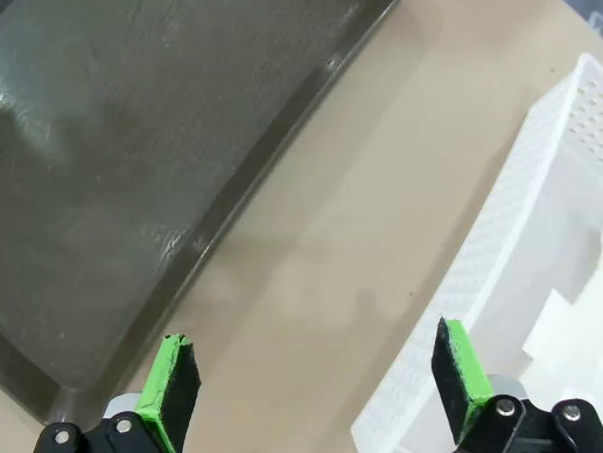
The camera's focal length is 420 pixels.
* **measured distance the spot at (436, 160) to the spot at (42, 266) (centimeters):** 26.1
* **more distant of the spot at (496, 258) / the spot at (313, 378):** spot at (313, 378)
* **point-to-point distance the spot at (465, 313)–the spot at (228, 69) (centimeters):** 19.9
